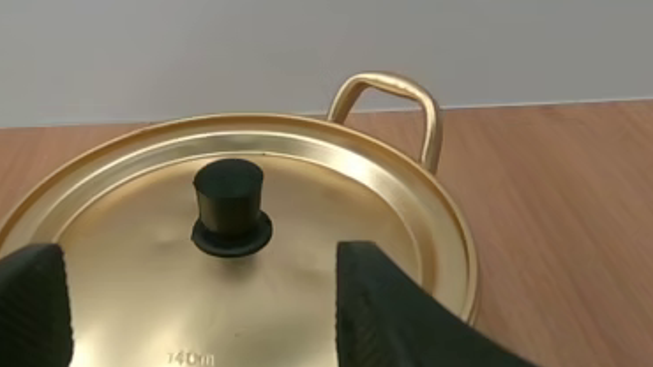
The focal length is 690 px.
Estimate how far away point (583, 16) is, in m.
0.423
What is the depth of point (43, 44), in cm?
41.7
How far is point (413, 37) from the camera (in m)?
0.425
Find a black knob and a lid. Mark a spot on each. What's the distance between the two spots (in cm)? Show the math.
Black knob: pixel (233, 226), depth ≈ 22.3 cm
Lid: pixel (198, 230), depth ≈ 23.1 cm
Gap in the image plane ≈ 1.3 cm
Depth gap = 23.1 − 22.3 = 0.8 cm
Total distance = √(gap in the image plane² + depth gap²) = √(1.3² + 0.8²) = 1.5 cm
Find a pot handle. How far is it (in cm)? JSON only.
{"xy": [387, 82], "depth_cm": 28.8}
